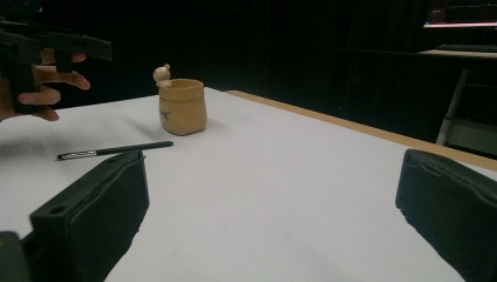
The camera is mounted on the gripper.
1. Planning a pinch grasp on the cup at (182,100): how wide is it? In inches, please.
Roughly 2.8 in.
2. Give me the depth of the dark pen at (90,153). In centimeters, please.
Roughly 34.5 cm.
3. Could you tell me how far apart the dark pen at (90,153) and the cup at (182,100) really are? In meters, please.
Roughly 0.145 m.
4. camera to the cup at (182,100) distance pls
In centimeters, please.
Roughly 38.9 cm.
